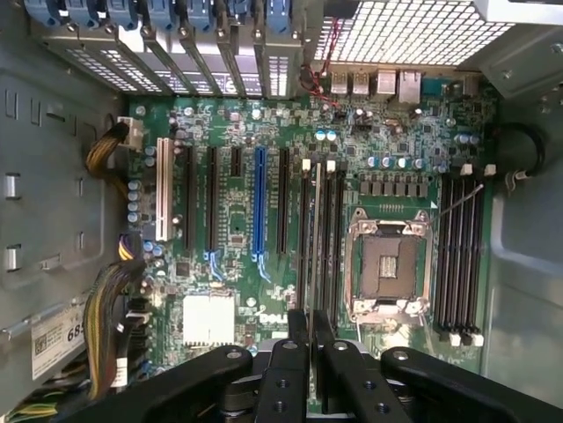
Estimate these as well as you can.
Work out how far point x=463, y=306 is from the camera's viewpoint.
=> About 31 cm from the camera.
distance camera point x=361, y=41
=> 22 cm, roughly.
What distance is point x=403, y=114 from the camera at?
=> I'd estimate 30 cm.
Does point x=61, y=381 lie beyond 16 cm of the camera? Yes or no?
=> yes
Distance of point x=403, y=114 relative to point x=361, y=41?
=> Somewhere around 10 cm.
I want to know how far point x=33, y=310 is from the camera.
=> Around 20 cm.
